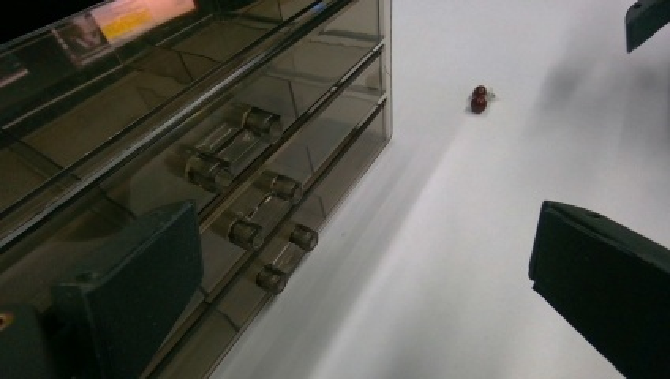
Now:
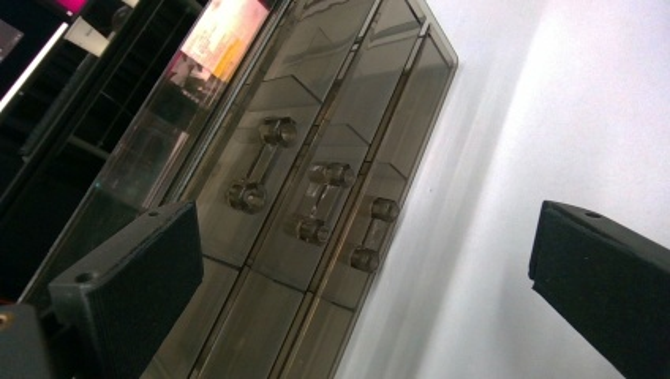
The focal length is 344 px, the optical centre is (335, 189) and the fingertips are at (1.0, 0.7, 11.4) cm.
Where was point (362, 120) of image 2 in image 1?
[316, 150]
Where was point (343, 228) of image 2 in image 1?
[266, 243]
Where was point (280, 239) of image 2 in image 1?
[207, 236]
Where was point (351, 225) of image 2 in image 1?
[271, 243]
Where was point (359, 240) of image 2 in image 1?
[271, 260]
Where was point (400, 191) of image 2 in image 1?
[316, 226]
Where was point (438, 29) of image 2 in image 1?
[389, 104]
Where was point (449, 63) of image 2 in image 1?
[385, 136]
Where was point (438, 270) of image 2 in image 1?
[335, 308]
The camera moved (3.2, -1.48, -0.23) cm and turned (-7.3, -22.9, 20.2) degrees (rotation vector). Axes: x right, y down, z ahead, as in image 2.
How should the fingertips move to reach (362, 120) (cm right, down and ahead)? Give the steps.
In image 1: (316, 150)
Lens distortion: small
Corrected for the turn = (316, 150) rotated by (7.3, 22.9, -20.2) degrees = (435, 86)
Disparity in x = 435 - 362 = 73 px
Pixels from centre = 435 - 335 = 100 px
Depth = (focal length × move right - pixels from centre × move ahead) / disparity = (344 × 3.2 - 100 × (-0.23)) / 73 = (1100.8 - (-23)) / 73 = 1123.8 / 73 = 15.4 cm
Right of the camera = (x - centre x) × depth / focal length = (362 - 335) × 15.4 / 344 = 1.2 cm
Down from the camera = (y - centre y) × depth / focal length = (120 - 189) × 15.4 / 344 = -3.1 cm
From the fingertips = (right, down, depth) - fingertips = (1.2, -3.1, 15.4) - (1.0, 0.7, 11.4) = (0.2, -3.8, 4.0) cm
Between the fingers? no
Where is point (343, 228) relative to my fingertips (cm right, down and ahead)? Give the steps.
In image 1: (266, 243)
Lens distortion: small
Corrected for the turn = (266, 243) rotated by (7.3, 22.9, -20.2) degrees = (418, 195)
Disparity in x = 418 - 343 = 75 px
Pixels from centre = 418 - 335 = 83 px
Depth = (focal length × move right - pixels from centre × move ahead) / disparity = (344 × 3.2 - 83 × (-0.23)) / 75 = (1100.8 - (-19.09)) / 75 = 1119.89 / 75 = 14.9 cm
Right of the camera = (x - centre x) × depth / focal length = (343 - 335) × 14.9 / 344 = 0.3 cm
Down from the camera = (y - centre y) × depth / focal length = (228 - 189) × 14.9 / 344 = 1.7 cm
From the fingertips = (right, down, depth) - fingertips = (0.3, 1.7, 14.9) - (1.0, 0.7, 11.4) = (-0.7, 1.0, 3.5) cm
Between the fingers? no
